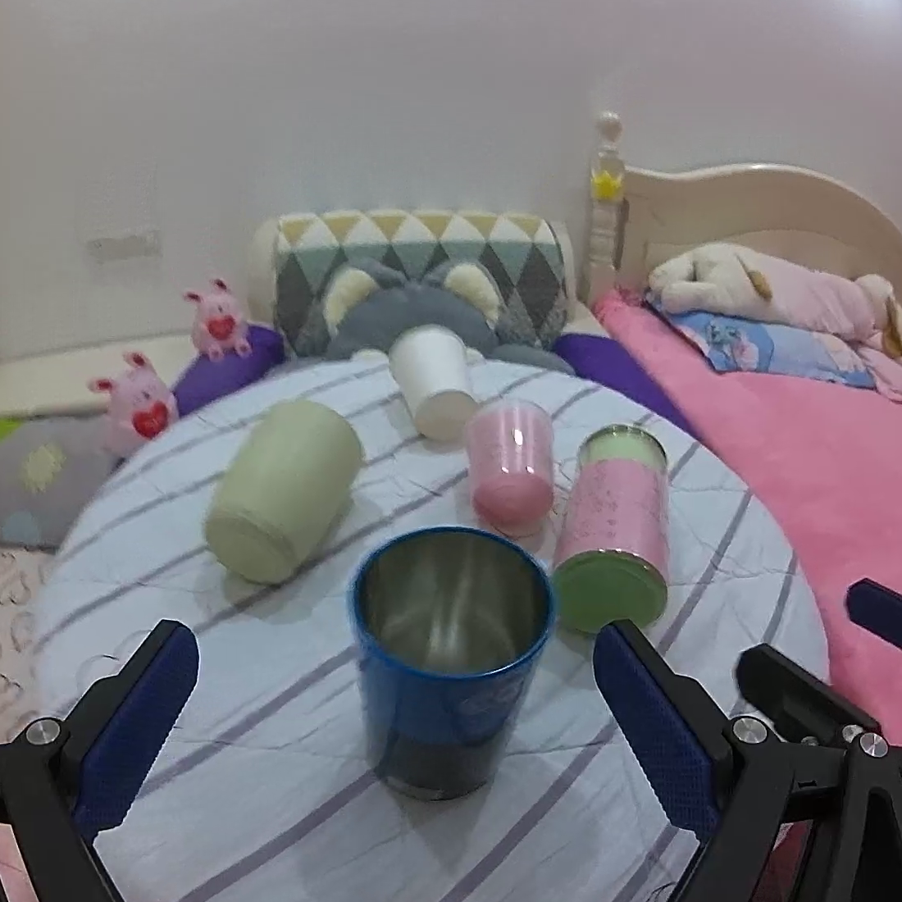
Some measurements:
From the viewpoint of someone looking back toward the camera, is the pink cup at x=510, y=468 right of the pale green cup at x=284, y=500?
no

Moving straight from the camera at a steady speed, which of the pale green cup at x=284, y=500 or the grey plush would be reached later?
the grey plush

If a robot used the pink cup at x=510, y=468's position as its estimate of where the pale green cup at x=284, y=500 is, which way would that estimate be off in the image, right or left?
right

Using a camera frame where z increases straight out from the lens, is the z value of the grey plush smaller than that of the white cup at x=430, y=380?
no

